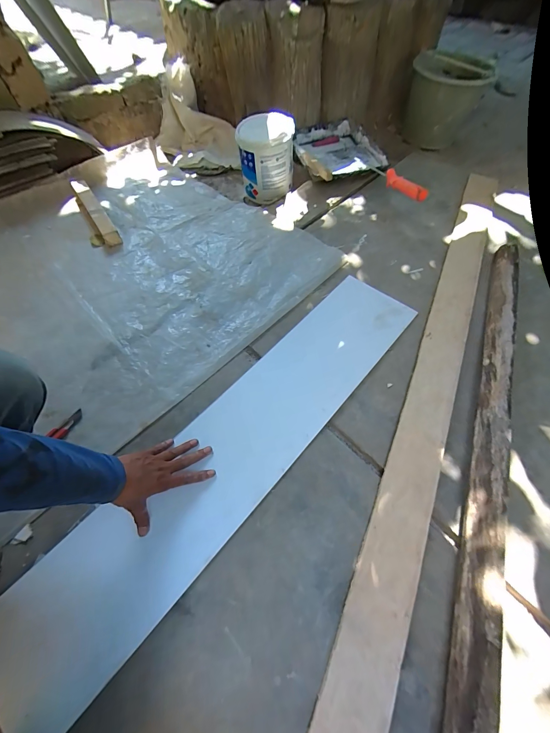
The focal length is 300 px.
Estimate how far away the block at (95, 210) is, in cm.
93.3
